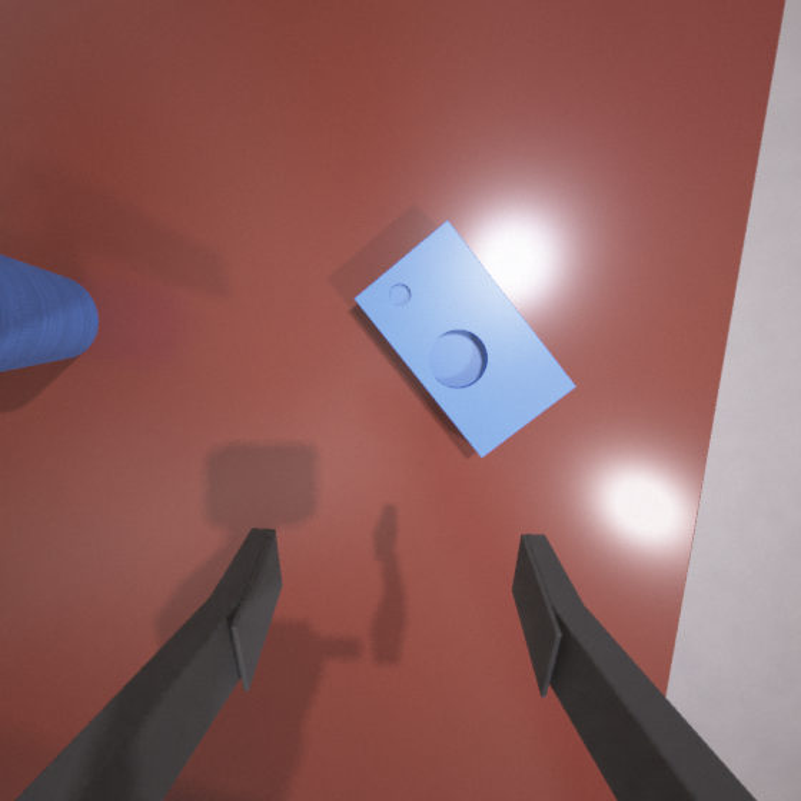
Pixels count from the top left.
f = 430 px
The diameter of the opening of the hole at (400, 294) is 12mm.
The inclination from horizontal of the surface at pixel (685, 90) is 0°.
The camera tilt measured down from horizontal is 82°.
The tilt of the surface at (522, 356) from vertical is 90°.
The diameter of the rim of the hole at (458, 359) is 34mm.
